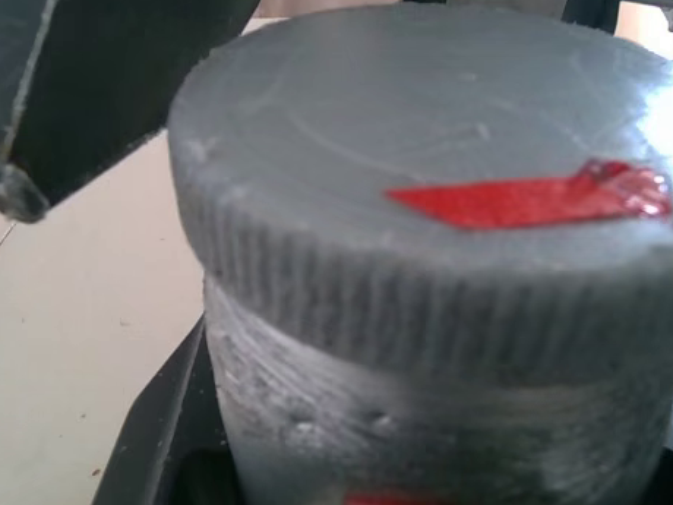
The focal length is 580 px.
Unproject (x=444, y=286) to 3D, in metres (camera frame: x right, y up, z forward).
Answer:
(0.009, -0.003, 0.047)

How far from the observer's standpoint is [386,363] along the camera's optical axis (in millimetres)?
53

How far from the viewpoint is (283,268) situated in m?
0.051

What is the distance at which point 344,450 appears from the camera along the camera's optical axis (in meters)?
0.056

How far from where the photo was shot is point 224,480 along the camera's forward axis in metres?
0.061

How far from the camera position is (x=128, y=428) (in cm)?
6.4

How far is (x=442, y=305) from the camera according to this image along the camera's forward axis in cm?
4.8

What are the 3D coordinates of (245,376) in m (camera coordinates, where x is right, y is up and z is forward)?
(-0.009, -0.012, 0.057)

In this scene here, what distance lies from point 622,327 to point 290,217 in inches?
1.17

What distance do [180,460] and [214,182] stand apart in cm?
2.9

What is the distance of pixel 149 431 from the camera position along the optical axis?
0.208ft

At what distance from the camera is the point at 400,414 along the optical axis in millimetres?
56

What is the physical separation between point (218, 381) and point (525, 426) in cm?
3.2

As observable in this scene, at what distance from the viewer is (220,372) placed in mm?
60

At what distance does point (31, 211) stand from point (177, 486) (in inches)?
1.56

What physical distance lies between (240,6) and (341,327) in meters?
0.057

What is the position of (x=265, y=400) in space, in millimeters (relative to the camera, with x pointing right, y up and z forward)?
(-7, -14, 56)
